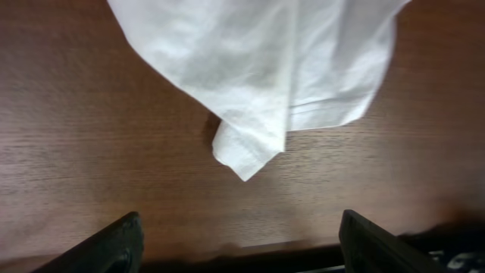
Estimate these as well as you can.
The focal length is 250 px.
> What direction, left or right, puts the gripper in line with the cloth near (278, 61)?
Right.
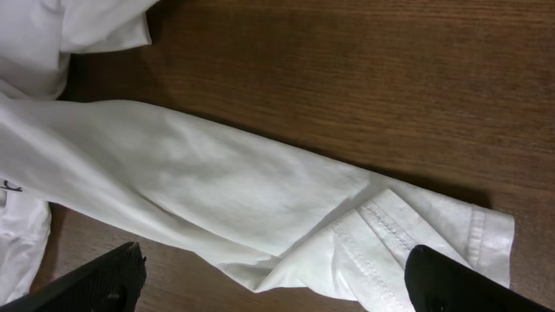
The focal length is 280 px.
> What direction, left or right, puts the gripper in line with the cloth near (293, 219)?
Right.
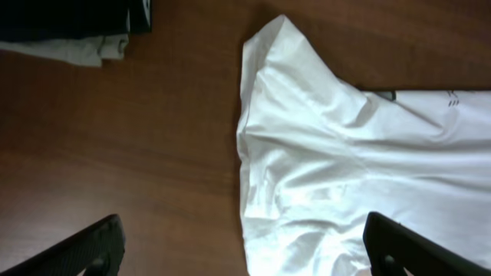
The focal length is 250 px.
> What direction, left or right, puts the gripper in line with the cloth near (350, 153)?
Right.
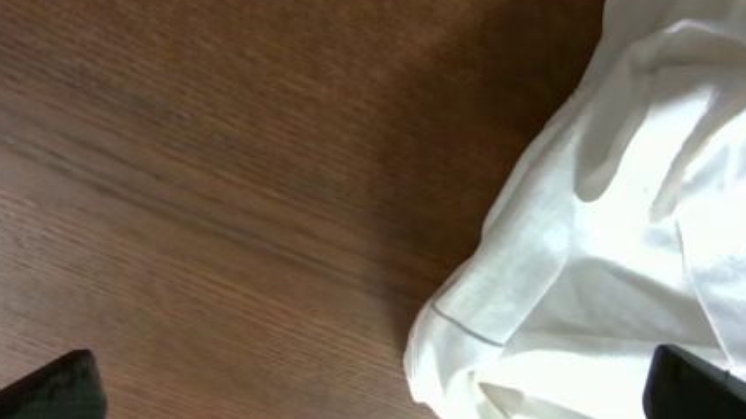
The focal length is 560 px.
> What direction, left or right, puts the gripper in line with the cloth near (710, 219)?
Right.
